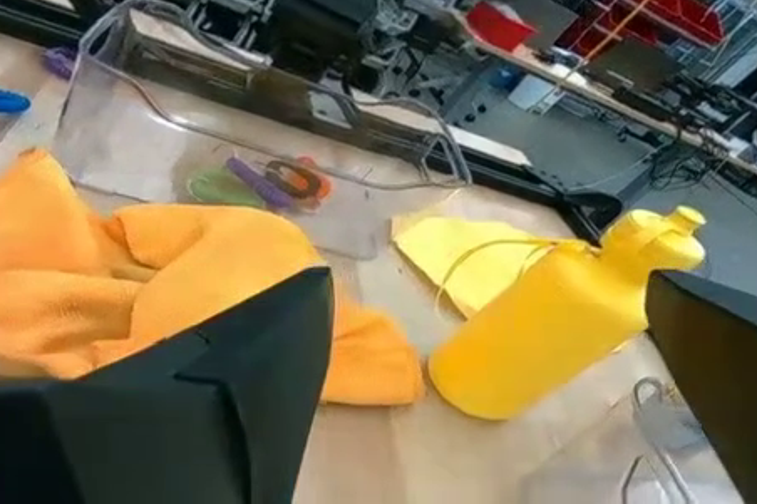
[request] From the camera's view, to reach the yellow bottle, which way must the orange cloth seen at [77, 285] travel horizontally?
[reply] Right.
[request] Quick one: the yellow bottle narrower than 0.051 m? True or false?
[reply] False.
